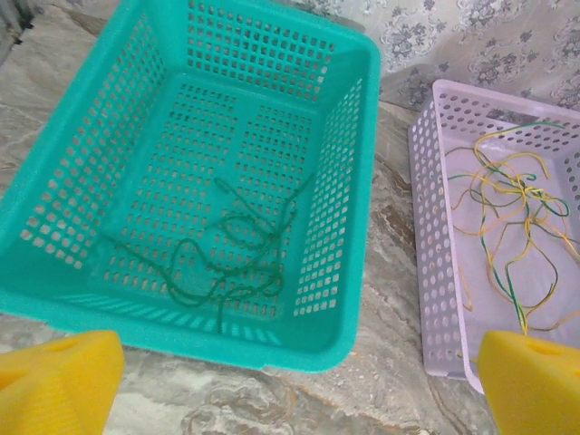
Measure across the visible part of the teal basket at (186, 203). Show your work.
True size ≈ 26.6 cm
Edge pixels: (26, 160), (369, 196)
Size in the image = √((369 - 26)² + (196 - 160)²) = 345 px
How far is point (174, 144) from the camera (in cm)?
40.2
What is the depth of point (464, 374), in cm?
30.6
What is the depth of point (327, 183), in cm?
37.2
